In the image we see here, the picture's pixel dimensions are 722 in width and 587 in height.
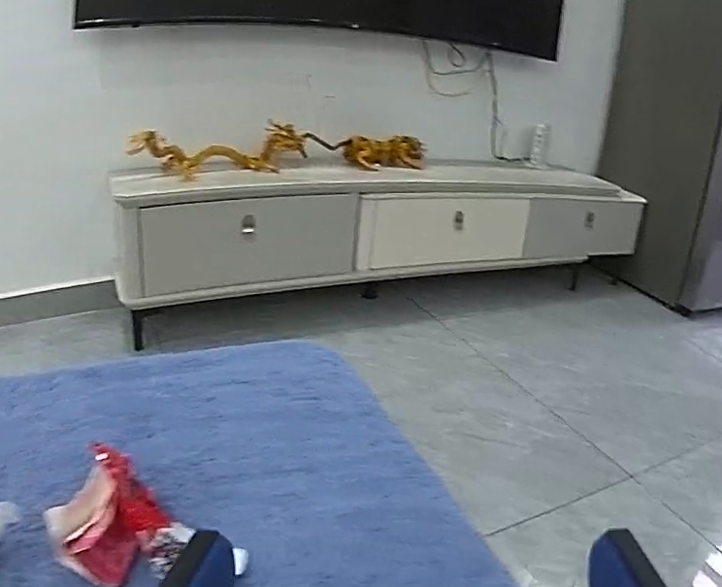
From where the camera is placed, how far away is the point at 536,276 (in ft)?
7.29

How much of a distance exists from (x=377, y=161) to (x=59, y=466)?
4.845 feet

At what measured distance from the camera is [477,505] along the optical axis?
101.2 centimetres

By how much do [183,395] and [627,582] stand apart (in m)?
0.41

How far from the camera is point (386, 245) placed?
5.532 feet

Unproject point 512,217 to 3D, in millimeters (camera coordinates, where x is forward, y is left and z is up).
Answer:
(1837, -475, 247)

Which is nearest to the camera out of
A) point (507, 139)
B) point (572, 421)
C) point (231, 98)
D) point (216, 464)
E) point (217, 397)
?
point (216, 464)

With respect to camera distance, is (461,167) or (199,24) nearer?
(199,24)

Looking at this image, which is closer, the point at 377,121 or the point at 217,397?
the point at 217,397

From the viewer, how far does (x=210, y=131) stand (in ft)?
5.29

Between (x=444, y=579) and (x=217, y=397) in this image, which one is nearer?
(x=444, y=579)

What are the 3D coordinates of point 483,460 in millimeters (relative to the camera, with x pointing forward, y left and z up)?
(1144, -245, -333)

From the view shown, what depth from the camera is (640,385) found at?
58.38 inches

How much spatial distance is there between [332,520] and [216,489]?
0.08m

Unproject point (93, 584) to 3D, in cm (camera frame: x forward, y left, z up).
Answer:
(27.6, 15.2, -15.4)

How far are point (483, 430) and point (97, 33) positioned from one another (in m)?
1.40

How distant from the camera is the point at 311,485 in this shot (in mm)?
368

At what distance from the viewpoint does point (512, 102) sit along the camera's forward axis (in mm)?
2011

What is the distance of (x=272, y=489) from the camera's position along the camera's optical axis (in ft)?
1.19

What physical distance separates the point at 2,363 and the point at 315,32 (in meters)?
1.25

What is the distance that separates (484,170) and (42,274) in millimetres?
1406

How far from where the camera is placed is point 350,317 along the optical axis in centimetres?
171.6

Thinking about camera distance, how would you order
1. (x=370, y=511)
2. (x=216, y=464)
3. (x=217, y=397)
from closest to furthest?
1. (x=370, y=511)
2. (x=216, y=464)
3. (x=217, y=397)
